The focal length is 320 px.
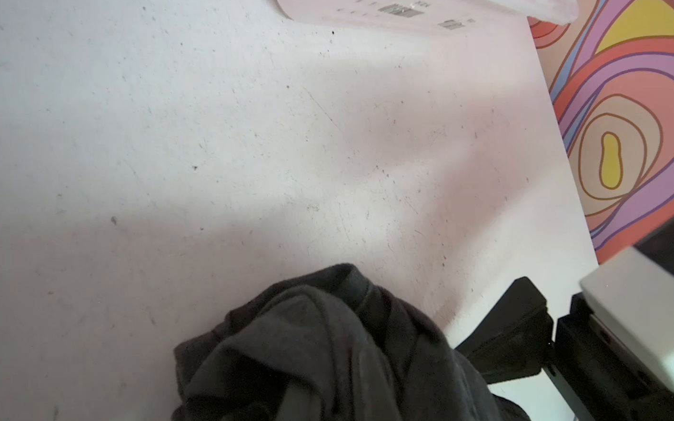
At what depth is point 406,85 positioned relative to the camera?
9.88 inches

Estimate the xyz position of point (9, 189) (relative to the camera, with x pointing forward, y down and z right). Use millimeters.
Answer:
(100, -6, -103)

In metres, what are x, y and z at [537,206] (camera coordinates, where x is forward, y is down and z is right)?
(0.404, -0.006, 0.253)

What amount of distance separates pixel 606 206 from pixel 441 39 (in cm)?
48.7

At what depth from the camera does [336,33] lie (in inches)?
8.02

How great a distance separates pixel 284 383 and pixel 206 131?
10.1 centimetres

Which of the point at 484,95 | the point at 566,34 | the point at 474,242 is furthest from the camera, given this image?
the point at 566,34

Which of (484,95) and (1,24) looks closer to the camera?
(1,24)

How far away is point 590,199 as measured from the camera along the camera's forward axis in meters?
0.58

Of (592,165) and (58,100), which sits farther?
(592,165)

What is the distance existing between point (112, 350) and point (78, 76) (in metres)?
0.09

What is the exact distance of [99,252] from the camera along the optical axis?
11.4cm

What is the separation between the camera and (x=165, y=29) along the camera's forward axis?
0.443ft

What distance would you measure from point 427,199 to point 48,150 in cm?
22.0

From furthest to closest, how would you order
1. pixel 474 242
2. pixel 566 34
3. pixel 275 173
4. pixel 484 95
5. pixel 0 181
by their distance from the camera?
pixel 566 34 > pixel 484 95 > pixel 474 242 > pixel 275 173 > pixel 0 181

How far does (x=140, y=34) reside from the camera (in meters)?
0.13

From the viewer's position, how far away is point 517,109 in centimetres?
41.3

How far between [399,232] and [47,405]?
7.14 inches

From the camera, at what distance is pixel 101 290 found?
0.11m

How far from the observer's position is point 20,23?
0.10 metres

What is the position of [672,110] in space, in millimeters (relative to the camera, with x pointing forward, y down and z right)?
(478, -145, 517)

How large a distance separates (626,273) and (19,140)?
21.8cm

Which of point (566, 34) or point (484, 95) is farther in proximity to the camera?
point (566, 34)
